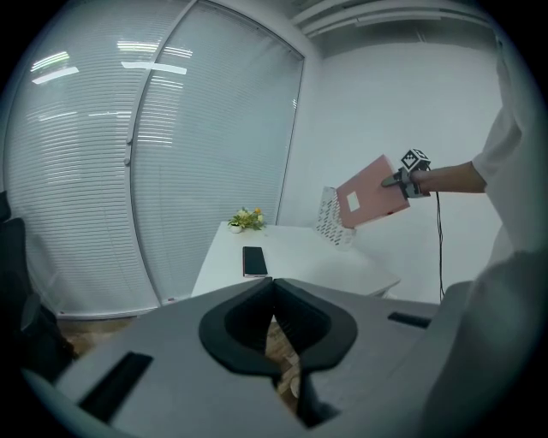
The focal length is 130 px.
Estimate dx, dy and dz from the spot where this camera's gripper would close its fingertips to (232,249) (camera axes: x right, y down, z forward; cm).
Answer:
(-17.4, 7.6, 39.0)

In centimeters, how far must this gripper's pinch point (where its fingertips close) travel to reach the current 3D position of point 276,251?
43.8

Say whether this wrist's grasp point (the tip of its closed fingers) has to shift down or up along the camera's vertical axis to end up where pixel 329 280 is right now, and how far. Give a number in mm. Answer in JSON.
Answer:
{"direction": "down", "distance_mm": 168}

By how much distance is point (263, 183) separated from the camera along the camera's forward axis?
1.029 meters

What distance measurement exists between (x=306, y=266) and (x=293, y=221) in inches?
35.30

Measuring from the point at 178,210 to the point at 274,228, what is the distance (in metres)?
0.611

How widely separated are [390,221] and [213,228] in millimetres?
1251

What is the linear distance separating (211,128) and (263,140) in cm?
39.5

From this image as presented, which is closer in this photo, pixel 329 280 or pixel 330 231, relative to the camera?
pixel 329 280

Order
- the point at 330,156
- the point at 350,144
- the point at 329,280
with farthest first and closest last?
the point at 330,156
the point at 350,144
the point at 329,280

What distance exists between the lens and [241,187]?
3.035 feet

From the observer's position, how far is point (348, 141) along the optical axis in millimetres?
905

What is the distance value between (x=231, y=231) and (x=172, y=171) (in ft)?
1.636

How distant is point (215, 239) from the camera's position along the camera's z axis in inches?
21.31

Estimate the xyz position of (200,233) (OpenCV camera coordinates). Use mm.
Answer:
(-507, 109, 828)

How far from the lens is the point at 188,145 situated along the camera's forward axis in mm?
616

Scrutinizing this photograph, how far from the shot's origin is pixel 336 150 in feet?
3.277

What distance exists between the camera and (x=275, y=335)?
2.494 feet

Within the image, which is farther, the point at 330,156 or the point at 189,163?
the point at 330,156

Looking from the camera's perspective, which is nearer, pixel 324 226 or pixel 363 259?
pixel 363 259

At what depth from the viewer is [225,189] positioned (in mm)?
853

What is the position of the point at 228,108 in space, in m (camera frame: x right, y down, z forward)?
(-0.295, -0.714, 0.665)

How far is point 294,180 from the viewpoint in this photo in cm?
118.8

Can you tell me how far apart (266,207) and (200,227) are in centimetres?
56.3

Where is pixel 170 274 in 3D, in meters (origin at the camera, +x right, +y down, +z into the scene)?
(-0.746, 0.413, 0.748)

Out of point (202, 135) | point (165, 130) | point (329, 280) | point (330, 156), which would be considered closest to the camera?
point (329, 280)

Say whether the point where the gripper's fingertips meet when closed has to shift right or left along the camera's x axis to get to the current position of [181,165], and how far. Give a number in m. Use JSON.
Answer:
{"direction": "left", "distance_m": 0.544}
